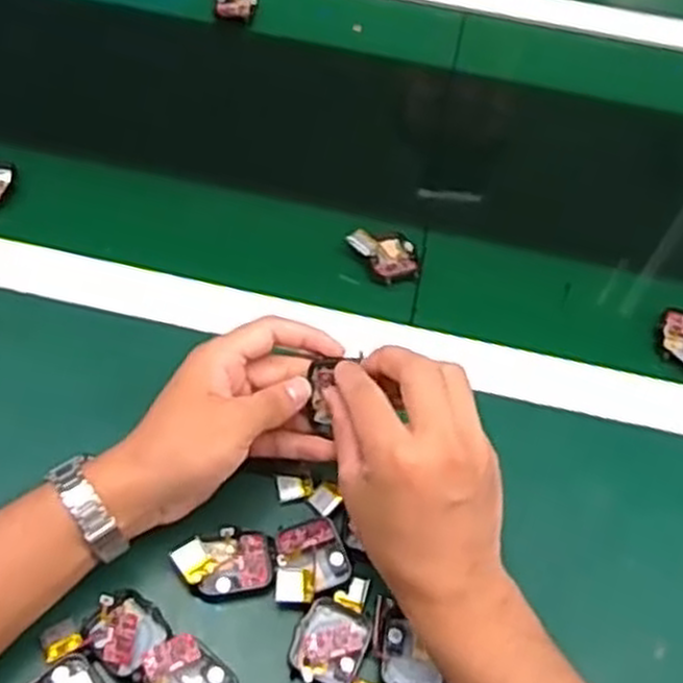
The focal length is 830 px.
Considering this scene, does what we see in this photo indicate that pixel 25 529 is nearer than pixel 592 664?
Yes

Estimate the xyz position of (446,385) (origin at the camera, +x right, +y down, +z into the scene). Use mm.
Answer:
(51, 22, 415)

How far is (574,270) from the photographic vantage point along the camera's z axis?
2.029 ft

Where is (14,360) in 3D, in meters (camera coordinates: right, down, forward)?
(-0.219, 0.013, 0.544)

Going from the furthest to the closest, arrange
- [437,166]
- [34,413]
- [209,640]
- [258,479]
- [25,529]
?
[437,166] > [34,413] > [258,479] > [209,640] > [25,529]

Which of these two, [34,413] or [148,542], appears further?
[34,413]

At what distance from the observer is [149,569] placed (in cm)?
44.8

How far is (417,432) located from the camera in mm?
398

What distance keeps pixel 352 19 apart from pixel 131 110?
1.867ft

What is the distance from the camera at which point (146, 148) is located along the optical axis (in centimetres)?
127.2

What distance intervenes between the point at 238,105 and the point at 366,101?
19.1cm

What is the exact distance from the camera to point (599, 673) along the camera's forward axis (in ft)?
1.549

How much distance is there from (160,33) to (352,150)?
0.326 metres

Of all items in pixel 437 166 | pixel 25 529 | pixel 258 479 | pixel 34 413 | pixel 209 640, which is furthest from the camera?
pixel 437 166

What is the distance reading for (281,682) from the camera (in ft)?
1.430

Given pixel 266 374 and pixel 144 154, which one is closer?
pixel 266 374

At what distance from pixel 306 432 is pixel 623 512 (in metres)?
0.197

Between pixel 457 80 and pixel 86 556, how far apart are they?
1001mm

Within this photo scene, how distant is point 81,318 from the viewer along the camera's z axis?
572 millimetres

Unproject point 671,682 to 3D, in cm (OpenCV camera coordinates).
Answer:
(17.8, 18.5, 45.9)

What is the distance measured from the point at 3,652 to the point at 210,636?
107mm

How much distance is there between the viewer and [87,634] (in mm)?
427

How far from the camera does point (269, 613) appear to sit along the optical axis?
456 millimetres
